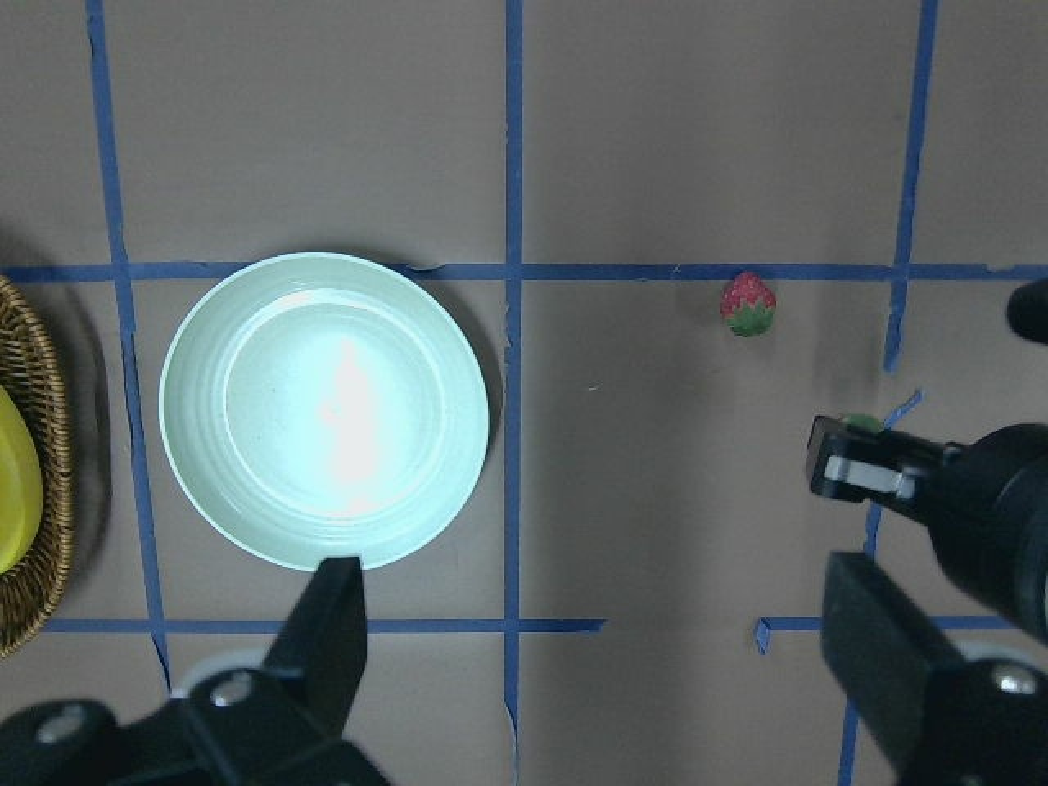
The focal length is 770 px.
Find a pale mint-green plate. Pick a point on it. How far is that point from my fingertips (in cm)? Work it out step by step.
Where the fingertips would meet: at (592, 575), depth ~ 15.9 cm
Pale mint-green plate: at (325, 402), depth ~ 47.1 cm
Forward = object depth - fingertip depth = 47.1 - 15.9 = 31.2 cm
Right of the fingertips ~ -14.2 cm
Down from the fingertips ~ -3.1 cm
Distance = sqrt(forward**2 + right**2 + down**2) = sqrt(31.2**2 + (-14.2)**2 + (-3.1)**2) = 34.4 cm
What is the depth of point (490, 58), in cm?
43.7
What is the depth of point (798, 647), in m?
0.520
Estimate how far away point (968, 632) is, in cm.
51.8
